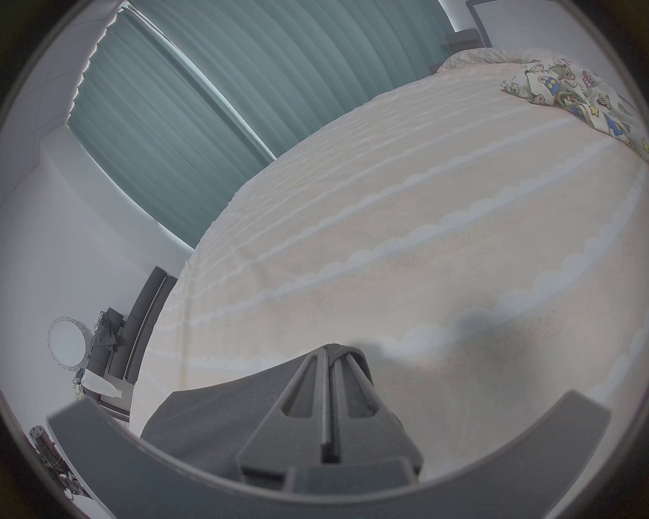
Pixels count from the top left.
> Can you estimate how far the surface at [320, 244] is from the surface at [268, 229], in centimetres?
about 15.4 cm
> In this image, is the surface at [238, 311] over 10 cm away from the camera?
yes
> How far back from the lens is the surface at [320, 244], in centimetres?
about 19.1 cm
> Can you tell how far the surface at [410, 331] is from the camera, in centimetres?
about 9.2 cm
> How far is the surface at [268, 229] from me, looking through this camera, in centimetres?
about 30.4 cm
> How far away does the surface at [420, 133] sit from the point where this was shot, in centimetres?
about 22.5 cm
